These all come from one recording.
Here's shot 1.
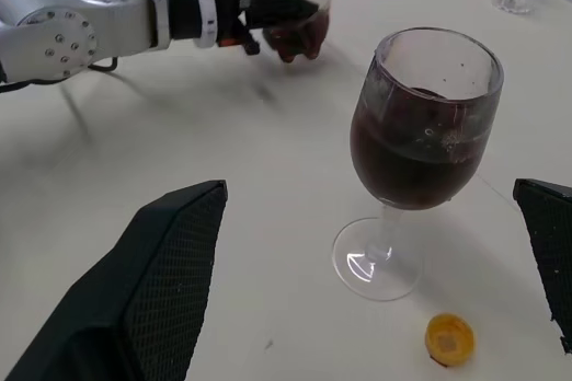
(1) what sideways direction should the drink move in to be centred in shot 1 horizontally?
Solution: left
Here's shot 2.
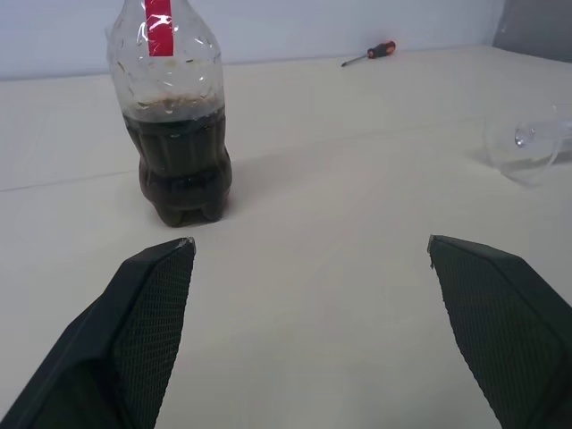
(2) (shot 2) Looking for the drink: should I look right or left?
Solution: left
